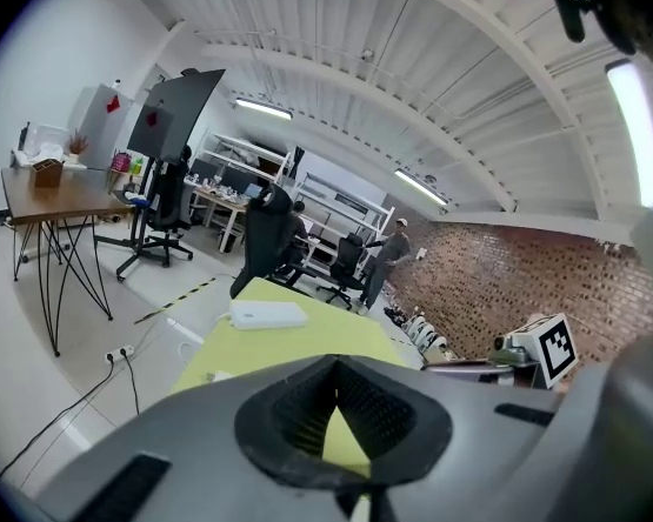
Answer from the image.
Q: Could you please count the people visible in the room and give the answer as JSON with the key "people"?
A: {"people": 2}
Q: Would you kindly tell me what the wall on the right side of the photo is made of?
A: Brick
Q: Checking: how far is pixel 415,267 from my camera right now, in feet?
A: 13.2
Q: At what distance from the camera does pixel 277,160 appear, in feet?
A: 10.8
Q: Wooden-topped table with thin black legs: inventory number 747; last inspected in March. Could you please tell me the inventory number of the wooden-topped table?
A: 747
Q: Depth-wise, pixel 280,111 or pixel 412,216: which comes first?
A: pixel 280,111
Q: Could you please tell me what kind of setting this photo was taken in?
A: An office or workshop space
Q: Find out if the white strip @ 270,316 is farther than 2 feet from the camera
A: Nope.
